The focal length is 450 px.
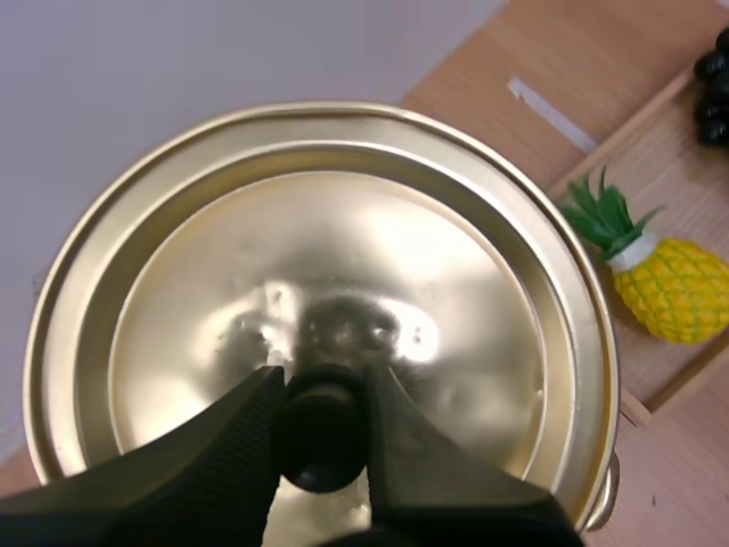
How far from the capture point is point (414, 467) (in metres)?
0.065

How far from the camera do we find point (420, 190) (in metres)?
0.158

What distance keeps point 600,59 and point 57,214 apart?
51.0 centimetres

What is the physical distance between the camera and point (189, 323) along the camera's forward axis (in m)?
0.157

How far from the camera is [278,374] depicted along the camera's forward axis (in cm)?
12.0

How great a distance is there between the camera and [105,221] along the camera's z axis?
149 millimetres

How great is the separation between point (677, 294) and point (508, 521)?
26.9 cm

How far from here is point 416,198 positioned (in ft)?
0.522

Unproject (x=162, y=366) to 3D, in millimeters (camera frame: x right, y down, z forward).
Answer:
(-74, 33, 156)

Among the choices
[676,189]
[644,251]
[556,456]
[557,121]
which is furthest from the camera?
[557,121]

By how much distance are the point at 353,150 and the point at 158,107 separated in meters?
0.360

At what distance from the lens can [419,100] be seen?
383mm

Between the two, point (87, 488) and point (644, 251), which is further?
point (644, 251)

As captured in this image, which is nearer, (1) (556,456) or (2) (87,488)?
(2) (87,488)

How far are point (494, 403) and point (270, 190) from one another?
0.363ft

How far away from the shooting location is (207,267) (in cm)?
15.8

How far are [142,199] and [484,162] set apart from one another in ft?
0.387

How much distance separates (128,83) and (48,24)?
131 mm

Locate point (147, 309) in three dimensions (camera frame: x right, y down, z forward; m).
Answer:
(-0.080, 0.013, 0.157)

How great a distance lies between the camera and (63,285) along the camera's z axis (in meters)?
0.148

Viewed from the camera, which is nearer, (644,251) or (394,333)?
(394,333)

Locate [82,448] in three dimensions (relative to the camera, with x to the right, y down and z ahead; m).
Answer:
(-0.097, 0.059, 0.147)

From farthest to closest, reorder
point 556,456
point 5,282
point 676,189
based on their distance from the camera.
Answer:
1. point 5,282
2. point 676,189
3. point 556,456
